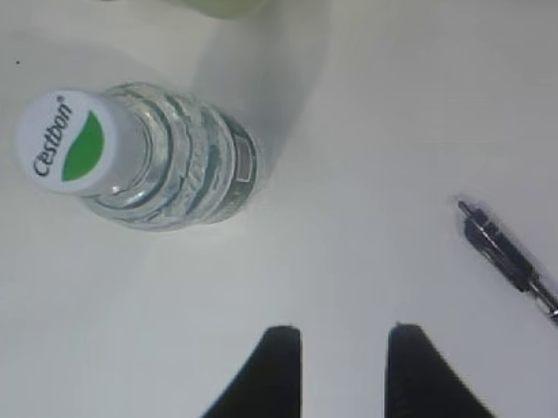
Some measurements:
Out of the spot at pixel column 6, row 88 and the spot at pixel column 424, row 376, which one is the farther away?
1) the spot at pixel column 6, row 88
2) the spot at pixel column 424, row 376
1
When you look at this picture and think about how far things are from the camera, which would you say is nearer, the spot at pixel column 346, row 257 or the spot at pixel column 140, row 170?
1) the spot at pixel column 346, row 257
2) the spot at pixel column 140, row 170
2
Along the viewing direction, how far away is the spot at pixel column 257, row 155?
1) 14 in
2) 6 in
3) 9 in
1
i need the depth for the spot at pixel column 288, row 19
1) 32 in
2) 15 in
2
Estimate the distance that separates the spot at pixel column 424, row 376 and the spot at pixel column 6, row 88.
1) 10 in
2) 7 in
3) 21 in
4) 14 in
4
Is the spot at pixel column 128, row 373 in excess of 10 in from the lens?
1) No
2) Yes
2
